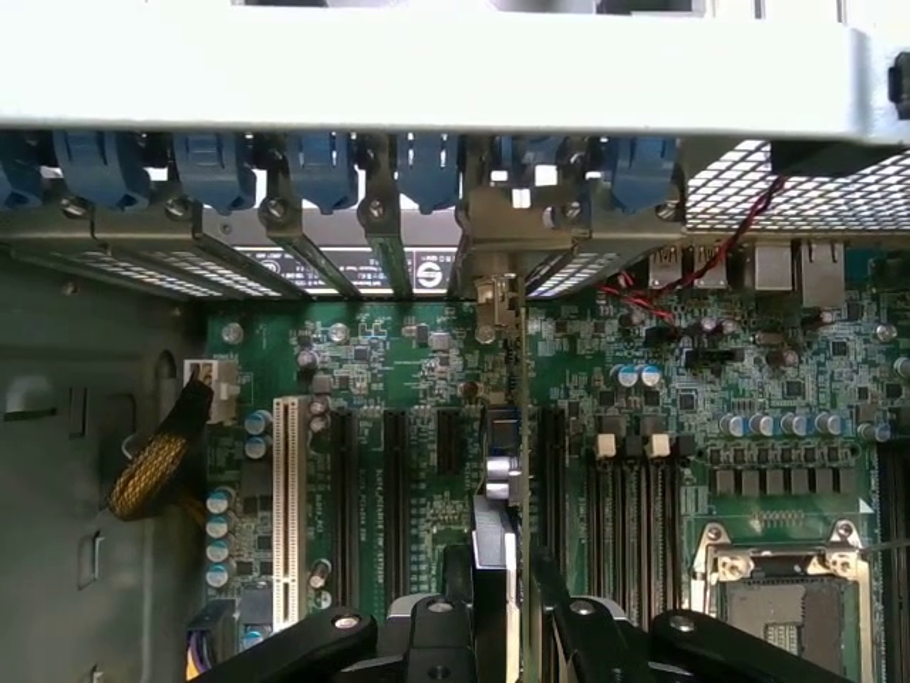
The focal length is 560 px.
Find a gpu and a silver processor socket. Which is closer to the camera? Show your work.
Gpu: at (495, 535), depth ≈ 12.5 cm
Silver processor socket: at (794, 598), depth ≈ 22.5 cm
Depths: 12.5 < 22.5
Closer to the camera: gpu
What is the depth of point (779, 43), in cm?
7.7
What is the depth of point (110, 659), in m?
0.166
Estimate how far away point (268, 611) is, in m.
0.211
